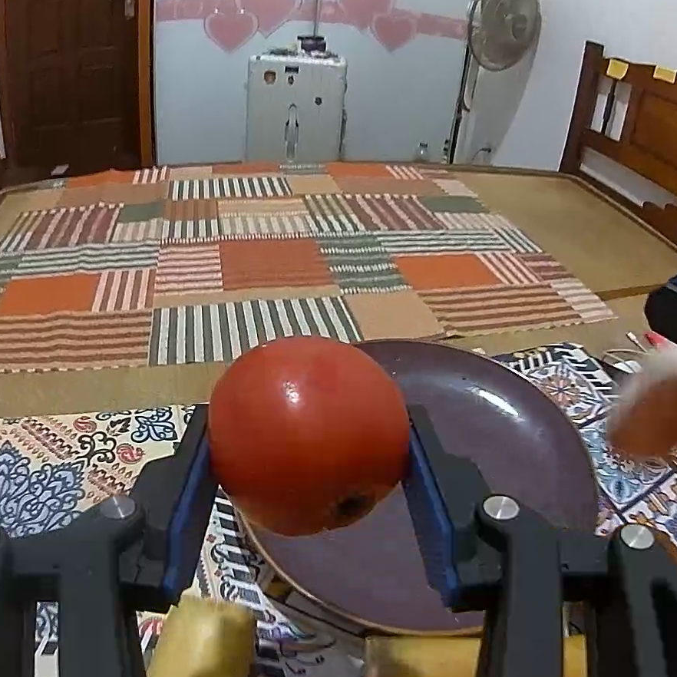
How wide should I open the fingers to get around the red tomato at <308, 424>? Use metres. I'd say 0.043 metres.
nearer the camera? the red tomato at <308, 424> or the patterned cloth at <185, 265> It looks like the red tomato is nearer.
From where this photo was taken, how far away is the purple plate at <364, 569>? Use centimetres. The purple plate at <364, 569> sits about 18.6 centimetres away.
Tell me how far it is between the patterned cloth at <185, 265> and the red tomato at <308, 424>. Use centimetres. Approximately 74.0 centimetres.
